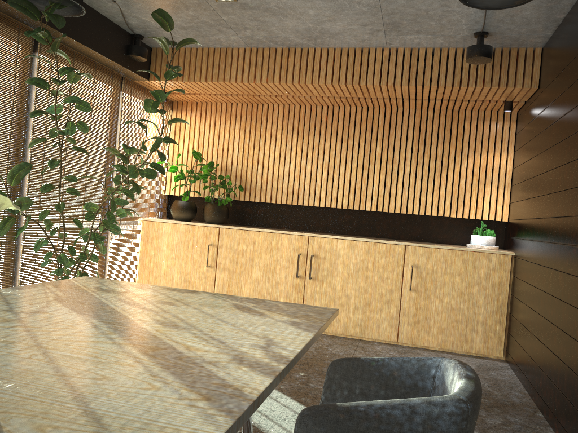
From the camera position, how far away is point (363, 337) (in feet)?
20.7

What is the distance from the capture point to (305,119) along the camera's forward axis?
7.12 meters

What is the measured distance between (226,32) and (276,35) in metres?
0.58

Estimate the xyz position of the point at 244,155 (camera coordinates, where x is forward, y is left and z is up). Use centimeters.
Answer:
(733, 65, 90)

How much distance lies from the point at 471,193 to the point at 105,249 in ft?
15.4

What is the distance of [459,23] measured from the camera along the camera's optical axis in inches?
193

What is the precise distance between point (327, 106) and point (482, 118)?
2.07 m

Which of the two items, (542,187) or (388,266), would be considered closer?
(542,187)

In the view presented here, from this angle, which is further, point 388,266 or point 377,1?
point 388,266

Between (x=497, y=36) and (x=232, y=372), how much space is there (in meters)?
4.79

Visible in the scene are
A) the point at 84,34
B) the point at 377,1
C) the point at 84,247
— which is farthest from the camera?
the point at 84,247

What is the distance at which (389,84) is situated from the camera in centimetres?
572

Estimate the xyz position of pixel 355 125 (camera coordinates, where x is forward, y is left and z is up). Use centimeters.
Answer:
(715, -95, 130)

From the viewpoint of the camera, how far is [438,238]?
6839mm

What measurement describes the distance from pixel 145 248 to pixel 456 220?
432 centimetres

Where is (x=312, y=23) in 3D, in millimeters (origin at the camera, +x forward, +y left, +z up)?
(5223, -244, 2011)

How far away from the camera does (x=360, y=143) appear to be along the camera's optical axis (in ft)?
22.7

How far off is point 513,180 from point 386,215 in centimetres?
168

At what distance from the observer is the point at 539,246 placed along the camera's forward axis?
4.74 m

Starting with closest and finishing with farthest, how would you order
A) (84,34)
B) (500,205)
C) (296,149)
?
(84,34) → (500,205) → (296,149)

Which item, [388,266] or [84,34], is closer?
[84,34]

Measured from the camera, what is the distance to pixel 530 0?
337cm

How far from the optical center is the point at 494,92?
563 centimetres
